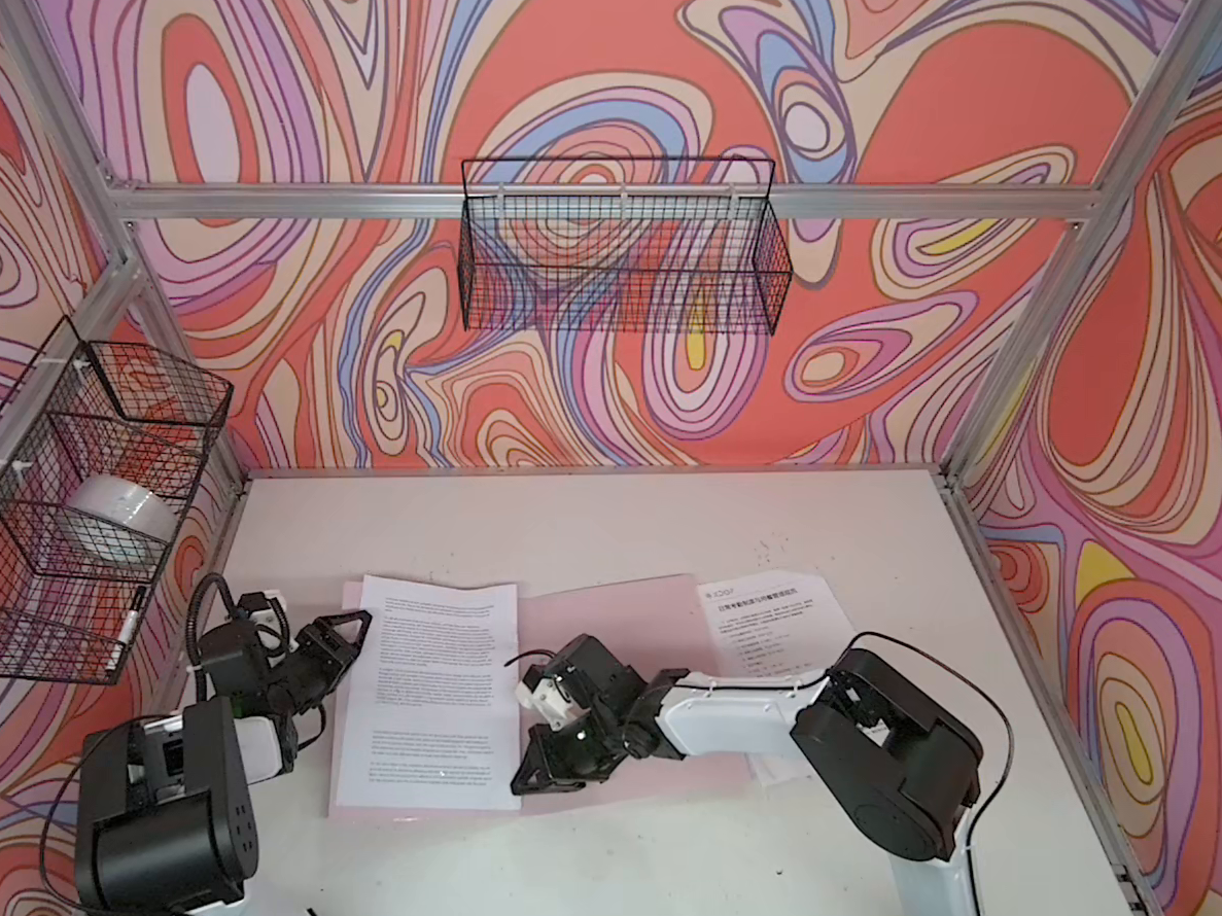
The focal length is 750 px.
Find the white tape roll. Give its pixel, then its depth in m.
(107, 513), 0.720 m
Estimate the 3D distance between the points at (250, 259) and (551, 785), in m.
0.77
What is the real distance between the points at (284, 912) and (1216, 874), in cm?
92.2
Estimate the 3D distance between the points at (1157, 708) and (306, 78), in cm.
119.1
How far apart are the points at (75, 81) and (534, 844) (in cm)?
98.7
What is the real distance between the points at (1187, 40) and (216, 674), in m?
1.19
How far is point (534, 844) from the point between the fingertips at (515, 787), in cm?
6.7
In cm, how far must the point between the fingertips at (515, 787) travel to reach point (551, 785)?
10.3
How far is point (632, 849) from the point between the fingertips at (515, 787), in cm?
15.2
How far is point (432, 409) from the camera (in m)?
1.19
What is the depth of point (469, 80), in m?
0.85
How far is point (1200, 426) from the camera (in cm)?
79.2
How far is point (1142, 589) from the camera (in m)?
0.87
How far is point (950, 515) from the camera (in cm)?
120.6
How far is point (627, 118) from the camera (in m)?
0.89
